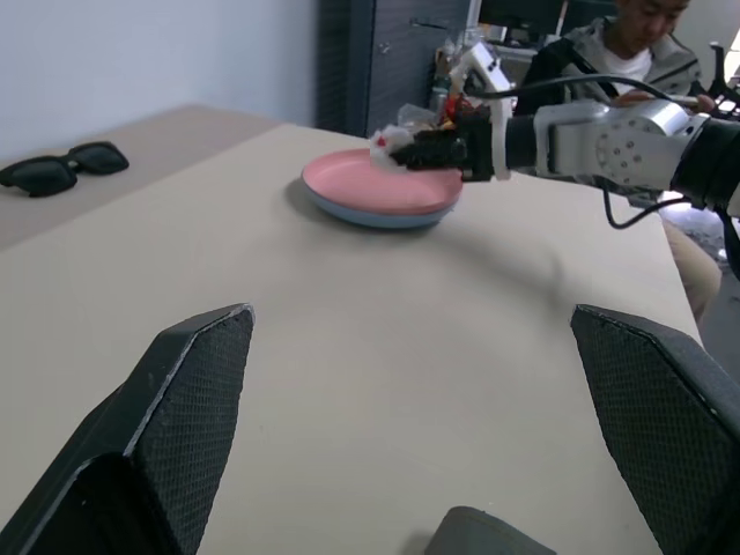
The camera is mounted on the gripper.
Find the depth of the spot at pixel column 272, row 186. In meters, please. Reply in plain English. Close to 0.549 m.
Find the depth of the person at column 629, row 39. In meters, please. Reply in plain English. Close to 1.066 m.
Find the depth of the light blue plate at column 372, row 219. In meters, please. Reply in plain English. Close to 0.464 m.
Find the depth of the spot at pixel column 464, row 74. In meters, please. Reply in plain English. Close to 0.405 m.
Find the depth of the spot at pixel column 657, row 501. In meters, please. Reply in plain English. Close to 0.071 m.
